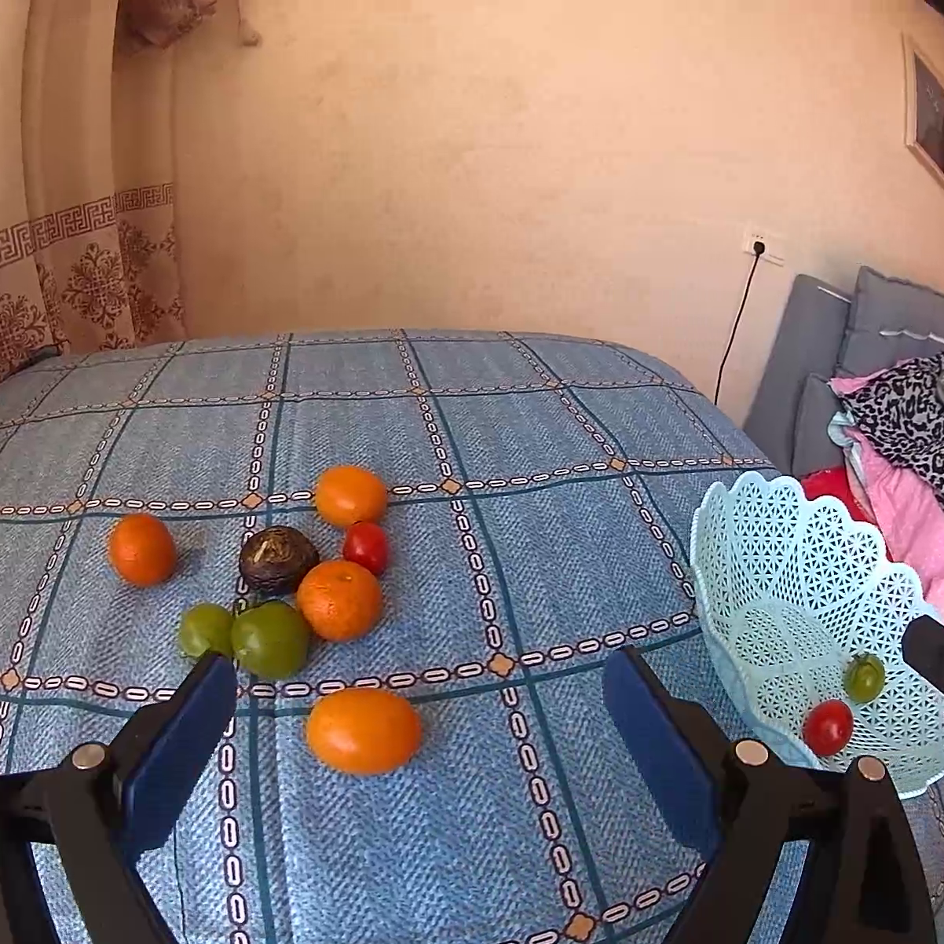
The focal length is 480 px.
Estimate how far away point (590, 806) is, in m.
0.17
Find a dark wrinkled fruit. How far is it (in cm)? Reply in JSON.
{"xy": [277, 554], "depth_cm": 23.2}
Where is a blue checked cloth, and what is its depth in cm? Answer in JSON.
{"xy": [513, 873], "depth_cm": 14.7}
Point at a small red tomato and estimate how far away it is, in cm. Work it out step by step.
Location: (365, 547)
Opposite edges: (346, 534), (388, 556)
Span in the image = √((388 − 346)² + (556 − 534)²) = 47 px
True span ≈ 2.4 cm
Distance from the camera = focal length × true span / span in the image = 480 × 2.4 / 47 = 24.5 cm
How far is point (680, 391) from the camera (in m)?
0.44
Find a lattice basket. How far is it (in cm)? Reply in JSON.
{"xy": [797, 590], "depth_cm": 24.5}
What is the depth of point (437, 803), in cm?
17.0
